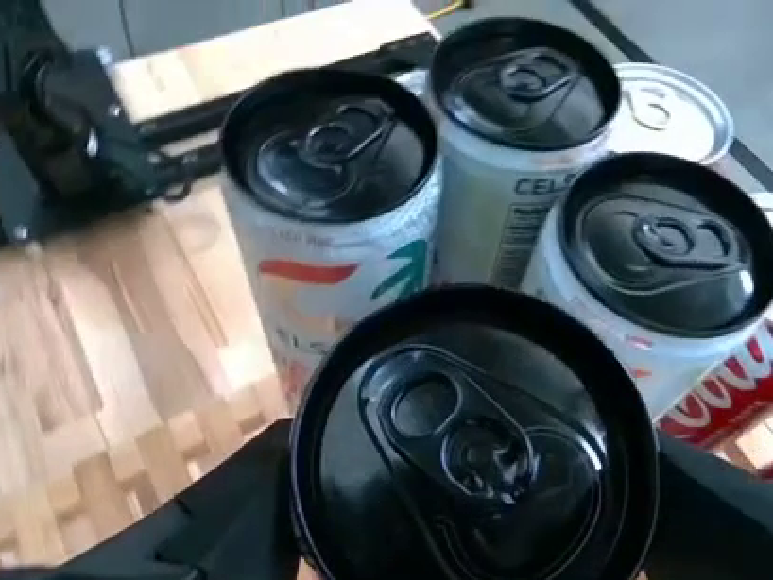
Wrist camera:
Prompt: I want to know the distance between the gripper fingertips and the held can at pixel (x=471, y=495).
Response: about 2.6 cm

